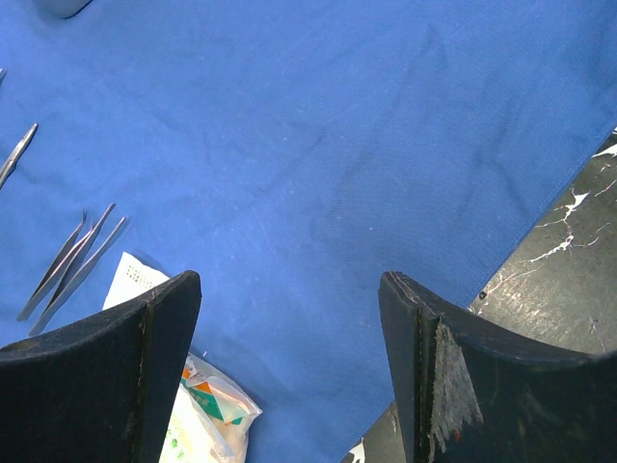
Who's farther from the camera here, the spot at pixel (114,430) or the spot at pixel (301,165)? -> the spot at pixel (301,165)
I want to know how far the spot at pixel (237,421) is from the camera. Round it. -> 9 inches
Where along the depth axis is the spot at pixel (166,404), counting from the camera? Round it. -> 4 inches
How far into the scene is the spot at pixel (153,447), counting from the camera? Round it. -> 4 inches
Is the spot at pixel (162,231) nearer the camera than the spot at pixel (384,413), or is it the reverse? -> the spot at pixel (384,413)
how far the spot at pixel (153,447) from the spot at pixel (162,231)
Round it. -> 9 inches
